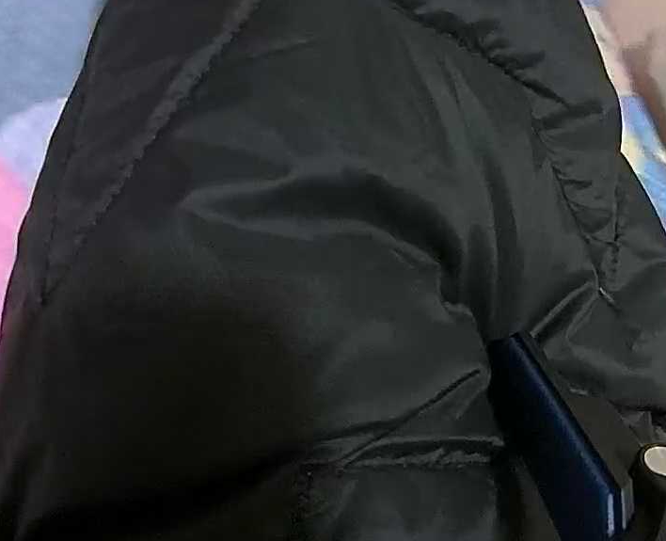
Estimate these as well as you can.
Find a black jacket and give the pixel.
x=299, y=169
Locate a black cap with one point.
black cap not visible
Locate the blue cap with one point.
no blue cap in this image
